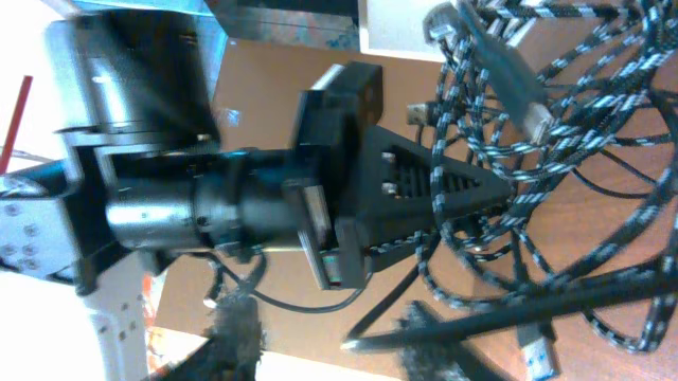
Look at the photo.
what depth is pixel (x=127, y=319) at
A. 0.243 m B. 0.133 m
A.
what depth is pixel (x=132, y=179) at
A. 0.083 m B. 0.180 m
B.
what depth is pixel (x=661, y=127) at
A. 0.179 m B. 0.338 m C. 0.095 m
B.
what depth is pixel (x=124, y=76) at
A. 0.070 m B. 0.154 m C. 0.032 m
B.
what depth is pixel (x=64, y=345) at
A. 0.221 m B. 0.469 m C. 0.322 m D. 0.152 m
A.
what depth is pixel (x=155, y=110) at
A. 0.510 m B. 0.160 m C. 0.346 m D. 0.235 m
B.
